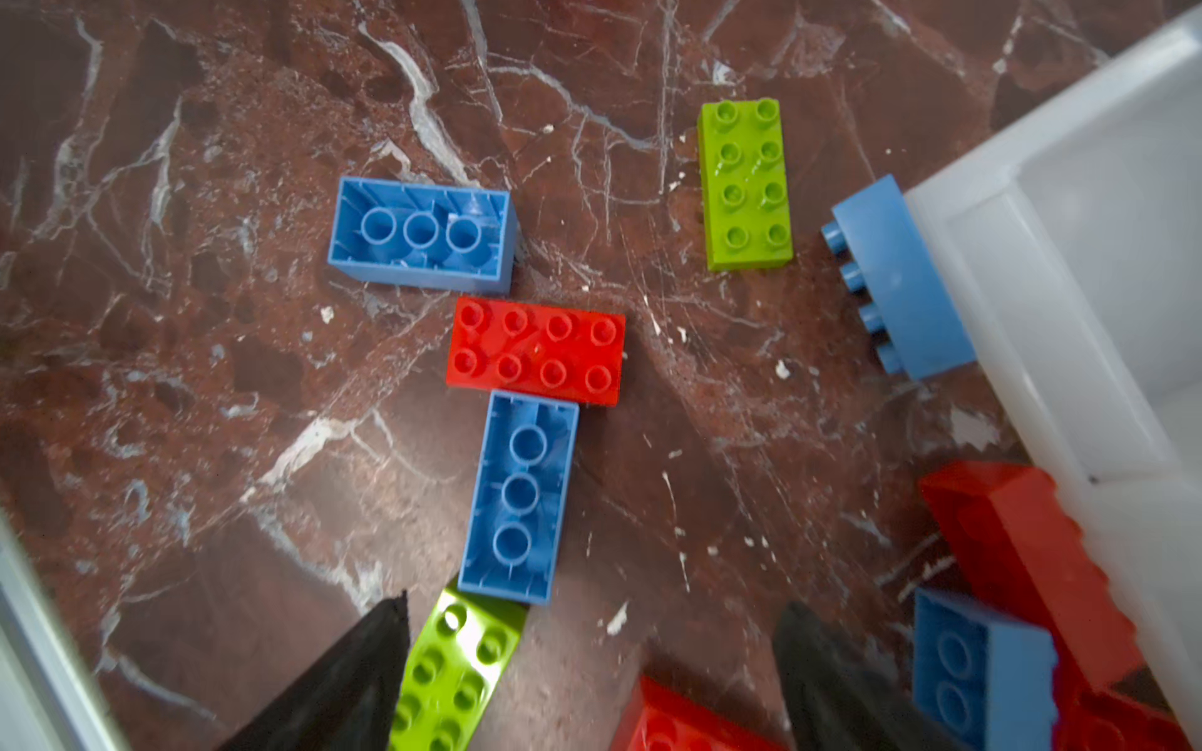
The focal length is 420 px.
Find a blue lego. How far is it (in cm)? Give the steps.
Location: (520, 501)
Edges: (475, 490), (565, 506)
Size in pixels = sqrt((565 - 475)**2 + (506 - 490)**2) = 91 px
True size ~ 3.3 cm
Distance = focal length * true size / size in pixels = 420 * 3.3 / 91 = 15.2 cm
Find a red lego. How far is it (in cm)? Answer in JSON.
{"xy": [677, 721], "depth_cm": 14.4}
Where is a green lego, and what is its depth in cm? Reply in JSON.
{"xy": [456, 670], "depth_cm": 14.6}
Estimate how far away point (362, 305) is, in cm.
17.9
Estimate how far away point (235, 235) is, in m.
0.18
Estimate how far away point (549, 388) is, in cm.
15.6
